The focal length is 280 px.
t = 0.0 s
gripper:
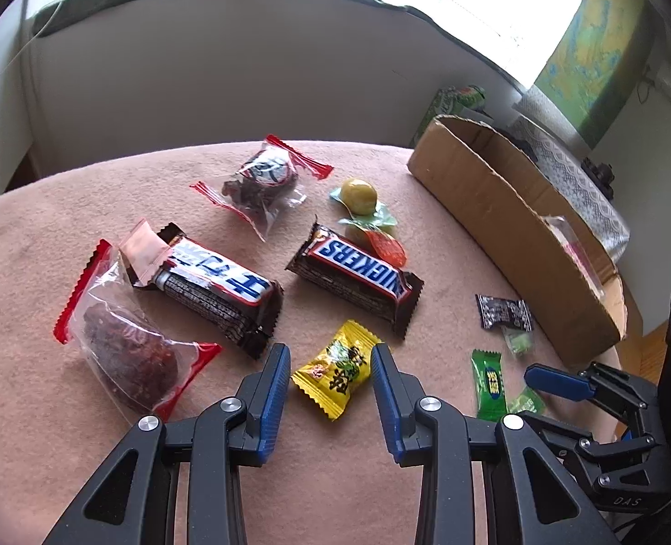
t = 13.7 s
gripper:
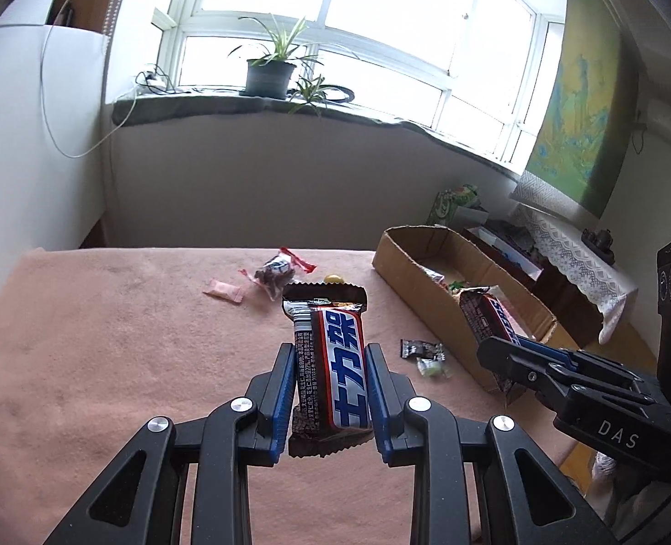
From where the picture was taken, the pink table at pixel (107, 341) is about eight inches away.
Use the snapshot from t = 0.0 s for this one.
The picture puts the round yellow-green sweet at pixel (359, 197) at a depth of seven inches.
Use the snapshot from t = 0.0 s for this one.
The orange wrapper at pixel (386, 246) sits six inches from the camera.
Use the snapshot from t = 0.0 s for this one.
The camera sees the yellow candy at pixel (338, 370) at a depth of five inches.
